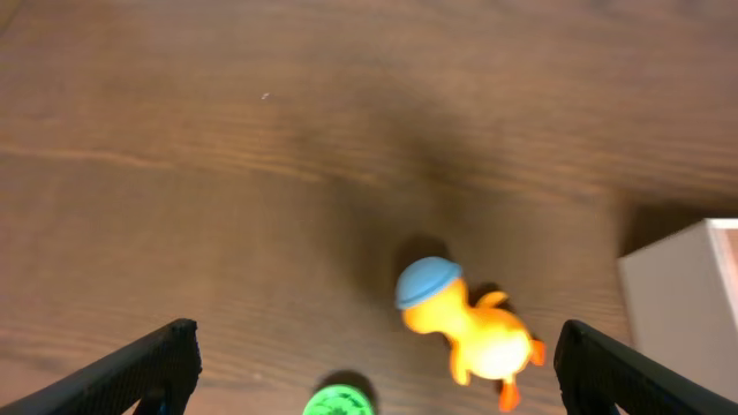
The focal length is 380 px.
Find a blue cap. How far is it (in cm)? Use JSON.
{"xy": [431, 272], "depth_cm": 26.8}
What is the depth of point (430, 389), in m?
0.29
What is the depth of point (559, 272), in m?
0.31
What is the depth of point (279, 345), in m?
0.30
